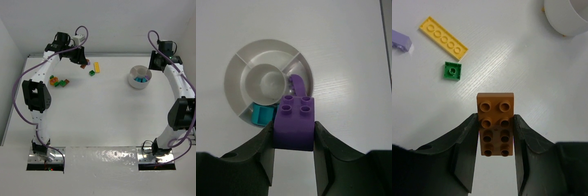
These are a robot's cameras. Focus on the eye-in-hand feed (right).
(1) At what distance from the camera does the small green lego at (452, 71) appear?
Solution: 12.9 inches
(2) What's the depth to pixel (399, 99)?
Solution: 12.1 inches
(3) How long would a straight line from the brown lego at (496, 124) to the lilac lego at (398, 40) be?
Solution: 9.7 inches
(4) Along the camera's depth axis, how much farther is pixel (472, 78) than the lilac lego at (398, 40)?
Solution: 2.5 inches
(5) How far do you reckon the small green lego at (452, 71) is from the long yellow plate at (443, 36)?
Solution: 2.8 inches
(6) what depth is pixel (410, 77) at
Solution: 12.4 inches
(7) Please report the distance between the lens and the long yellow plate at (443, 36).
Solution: 12.8 inches
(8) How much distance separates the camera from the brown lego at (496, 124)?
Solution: 5.6 inches
